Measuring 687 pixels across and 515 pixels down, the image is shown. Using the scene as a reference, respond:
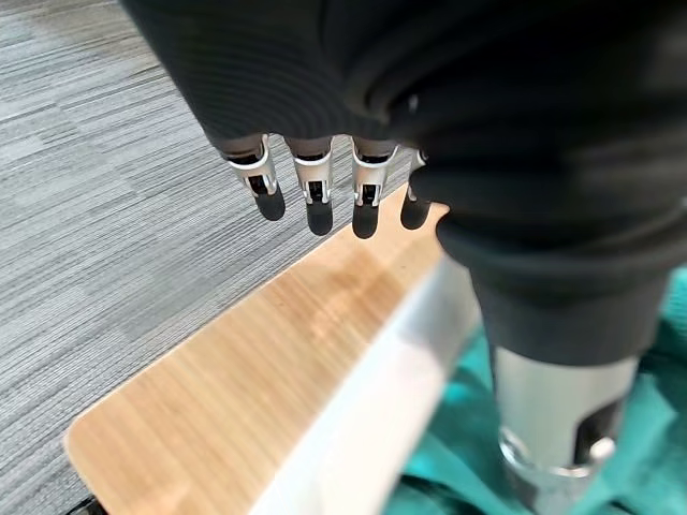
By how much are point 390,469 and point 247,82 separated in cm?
9.4

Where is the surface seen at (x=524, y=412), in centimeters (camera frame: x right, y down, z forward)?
(3.8, 2.9, 7.3)

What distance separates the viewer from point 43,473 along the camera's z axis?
18.34 inches

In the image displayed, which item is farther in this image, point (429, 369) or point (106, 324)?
point (106, 324)

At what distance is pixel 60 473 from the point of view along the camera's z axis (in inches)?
18.55

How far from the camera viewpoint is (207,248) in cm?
66.3

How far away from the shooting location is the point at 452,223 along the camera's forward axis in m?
0.064

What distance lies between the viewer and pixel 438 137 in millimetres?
57

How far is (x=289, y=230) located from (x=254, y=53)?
68.5 cm

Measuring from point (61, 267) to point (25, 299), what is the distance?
70mm

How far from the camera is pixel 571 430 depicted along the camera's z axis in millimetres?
69

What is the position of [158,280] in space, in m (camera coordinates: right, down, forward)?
(-0.348, 0.006, 0.611)

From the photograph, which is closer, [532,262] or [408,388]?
[532,262]

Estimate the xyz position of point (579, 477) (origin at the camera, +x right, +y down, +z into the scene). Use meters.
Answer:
(0.051, 0.045, 0.075)

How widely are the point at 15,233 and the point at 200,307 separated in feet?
1.080

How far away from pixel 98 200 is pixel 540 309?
78.8cm

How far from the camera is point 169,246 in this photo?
25.26 inches

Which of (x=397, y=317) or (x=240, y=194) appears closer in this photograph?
(x=397, y=317)

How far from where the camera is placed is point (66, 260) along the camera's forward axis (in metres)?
0.579

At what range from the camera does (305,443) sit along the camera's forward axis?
0.081 meters

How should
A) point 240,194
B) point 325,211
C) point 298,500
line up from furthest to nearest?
point 240,194
point 325,211
point 298,500

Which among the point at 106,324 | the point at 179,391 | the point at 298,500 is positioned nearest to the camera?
the point at 298,500

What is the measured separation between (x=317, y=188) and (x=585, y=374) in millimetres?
144
